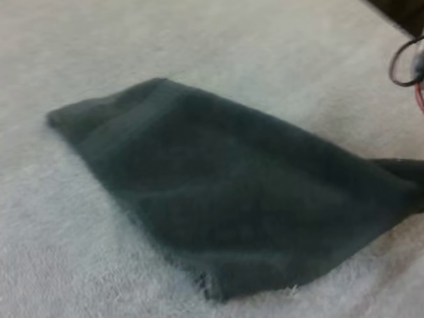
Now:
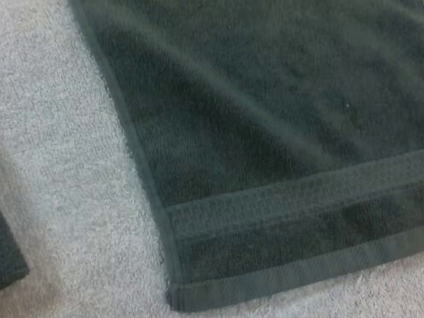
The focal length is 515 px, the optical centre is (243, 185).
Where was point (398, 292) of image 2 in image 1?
out of view
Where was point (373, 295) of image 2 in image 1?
out of view
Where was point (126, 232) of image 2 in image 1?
out of view
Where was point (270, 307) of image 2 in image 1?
out of view
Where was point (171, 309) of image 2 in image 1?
out of view
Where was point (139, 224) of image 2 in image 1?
out of view
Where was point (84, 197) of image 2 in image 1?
out of view
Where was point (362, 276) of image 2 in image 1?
out of view
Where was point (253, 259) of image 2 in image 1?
out of view
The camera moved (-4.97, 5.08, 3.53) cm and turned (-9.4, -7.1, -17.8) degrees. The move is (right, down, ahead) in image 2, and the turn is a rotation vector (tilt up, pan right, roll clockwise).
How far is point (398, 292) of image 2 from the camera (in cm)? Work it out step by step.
Same point in image 1: out of view, so can't triangulate
Estimated depth: about 33.9 cm
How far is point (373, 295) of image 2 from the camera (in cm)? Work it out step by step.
Same point in image 1: out of view, so can't triangulate
Estimated depth: about 33.4 cm
